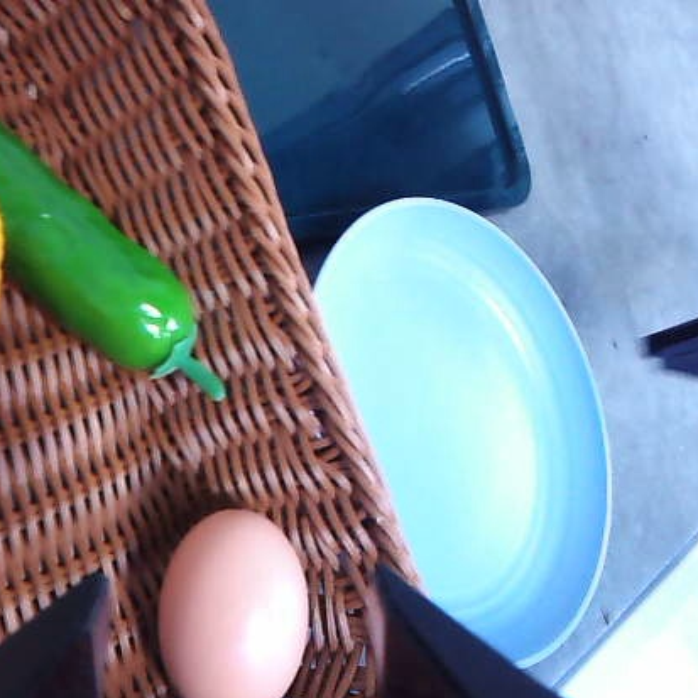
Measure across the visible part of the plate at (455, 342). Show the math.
True size ≈ 20.7 cm
Opposite edges: (401, 199), (567, 635)
Size in the image = sqrt((567 - 401)^2 + (635 - 199)^2) = 467 px
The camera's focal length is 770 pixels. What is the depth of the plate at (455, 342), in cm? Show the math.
Depth = focal length * true size / size in the image = 770 * 20.7 / 467 = 34.1 cm
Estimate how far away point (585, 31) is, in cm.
53.8
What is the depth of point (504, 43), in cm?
46.5
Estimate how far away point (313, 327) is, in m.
0.233
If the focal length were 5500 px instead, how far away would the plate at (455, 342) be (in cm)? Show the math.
Depth = focal length * true size / size in the image = 5500 * 20.7 / 467 = 243.8 cm
